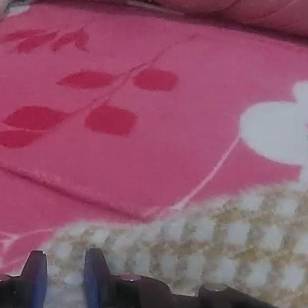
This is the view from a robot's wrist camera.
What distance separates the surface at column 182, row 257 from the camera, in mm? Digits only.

121

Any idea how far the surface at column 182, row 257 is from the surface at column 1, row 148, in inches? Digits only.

8.3

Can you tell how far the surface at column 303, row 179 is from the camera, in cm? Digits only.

29.2

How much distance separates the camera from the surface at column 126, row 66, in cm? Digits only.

41.2

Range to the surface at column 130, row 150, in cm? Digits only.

30.1

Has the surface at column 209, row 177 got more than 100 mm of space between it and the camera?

yes

